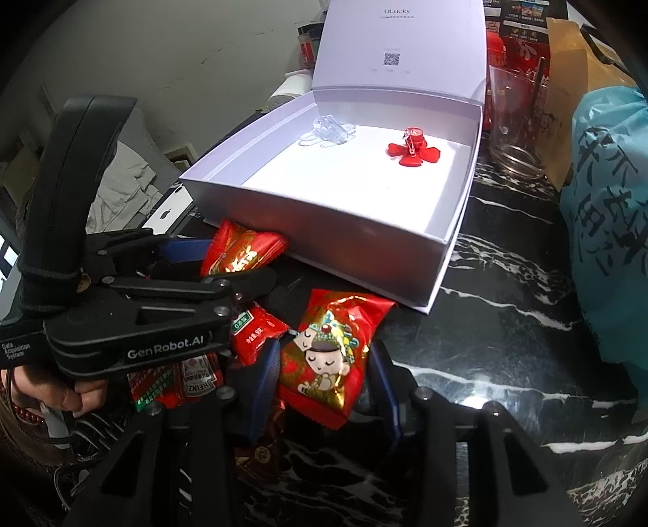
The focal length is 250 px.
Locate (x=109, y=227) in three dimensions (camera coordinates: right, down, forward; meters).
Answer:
(-0.710, -0.175, 0.598)

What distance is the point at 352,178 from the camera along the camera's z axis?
218 mm

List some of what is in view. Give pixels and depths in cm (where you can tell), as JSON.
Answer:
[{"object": "drinking glass", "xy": [523, 122]}, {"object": "red flower clip", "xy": [413, 148], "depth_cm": 20.7}, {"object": "open white box", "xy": [365, 239], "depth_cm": 11.7}, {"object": "blue plastic bag", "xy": [612, 227]}]

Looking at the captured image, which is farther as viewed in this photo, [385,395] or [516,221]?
[516,221]

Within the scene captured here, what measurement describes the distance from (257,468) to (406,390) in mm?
96

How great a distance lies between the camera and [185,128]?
2.342ft

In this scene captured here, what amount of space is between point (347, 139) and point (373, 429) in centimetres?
28.9

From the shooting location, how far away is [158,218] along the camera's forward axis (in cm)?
26.1

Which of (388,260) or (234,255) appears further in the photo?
(234,255)

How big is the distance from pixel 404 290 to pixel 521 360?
86mm

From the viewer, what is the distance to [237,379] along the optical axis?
0.087m

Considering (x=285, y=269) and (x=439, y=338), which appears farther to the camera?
(x=285, y=269)

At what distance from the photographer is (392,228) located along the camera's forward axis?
0.327 ft

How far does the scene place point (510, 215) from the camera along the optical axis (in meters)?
0.163

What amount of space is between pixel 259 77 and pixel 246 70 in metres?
0.048

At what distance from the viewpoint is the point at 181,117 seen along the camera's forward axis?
26.47 inches

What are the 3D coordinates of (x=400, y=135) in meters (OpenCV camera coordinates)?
(0.092, -0.170, 0.251)

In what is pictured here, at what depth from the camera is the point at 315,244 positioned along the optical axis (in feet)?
0.483
